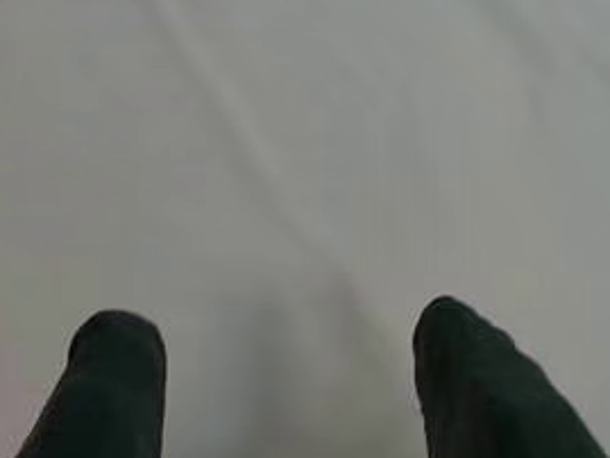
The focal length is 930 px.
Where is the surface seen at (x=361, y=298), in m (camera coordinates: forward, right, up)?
(0.433, 0.025, -0.032)

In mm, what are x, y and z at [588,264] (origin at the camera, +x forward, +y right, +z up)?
(485, 143, -18)

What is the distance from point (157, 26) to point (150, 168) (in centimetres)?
8.9

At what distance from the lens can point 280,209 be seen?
1.453ft

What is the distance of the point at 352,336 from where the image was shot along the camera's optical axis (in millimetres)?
422

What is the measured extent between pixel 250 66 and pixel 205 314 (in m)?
0.145

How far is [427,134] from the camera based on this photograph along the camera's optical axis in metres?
0.496

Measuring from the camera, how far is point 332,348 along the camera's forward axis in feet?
1.366

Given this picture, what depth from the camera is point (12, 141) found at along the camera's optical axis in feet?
1.374

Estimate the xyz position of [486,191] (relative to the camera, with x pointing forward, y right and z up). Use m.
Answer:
(0.488, 0.092, 0.019)

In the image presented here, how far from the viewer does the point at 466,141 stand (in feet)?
1.647

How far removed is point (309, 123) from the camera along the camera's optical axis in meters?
0.475

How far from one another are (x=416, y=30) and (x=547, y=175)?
11.1 cm

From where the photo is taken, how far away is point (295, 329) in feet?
1.363

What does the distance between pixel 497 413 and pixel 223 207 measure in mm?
354

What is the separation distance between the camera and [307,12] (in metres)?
0.515

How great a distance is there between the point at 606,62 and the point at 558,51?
0.032 metres

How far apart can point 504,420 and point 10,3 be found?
42.8 centimetres
